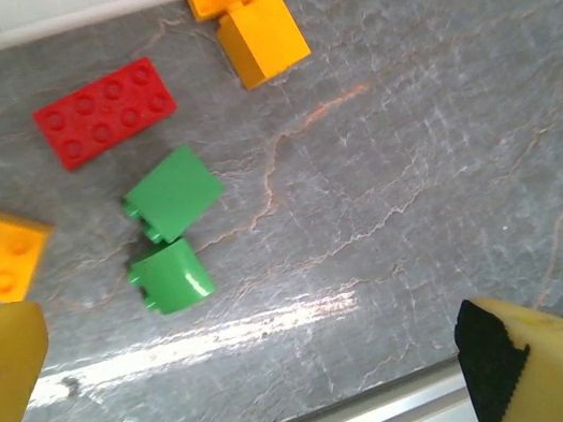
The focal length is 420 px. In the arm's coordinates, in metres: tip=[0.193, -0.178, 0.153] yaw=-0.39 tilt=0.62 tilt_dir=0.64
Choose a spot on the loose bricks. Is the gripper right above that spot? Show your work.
Loose bricks: at (266, 40)
Going straight down, the gripper lands at: (165, 254)
Gap right in the picture ≈ 0.053 m
Gap up in the picture ≈ 0.110 m
Picture right, in the arm's axes = (cos(yaw), sin(yaw)) = (cos(-0.39), sin(-0.39)) = (0.925, -0.380)
Picture up, in the arm's axes = (-sin(yaw), cos(yaw)) = (0.380, 0.925)
Move = gap right * picture right + gap up * picture up = 0.053 * (0.925, -0.380) + 0.110 * (0.380, 0.925) = (0.091, 0.082) m
Goal = tip + move = (0.193, -0.178) + (0.091, 0.082) = (0.284, -0.096) m
Distance to move = sqrt(0.091^2 + 0.082^2) = 0.122 m
Lined up (within 0.02 m)? 0.122 >= 0.02, so no
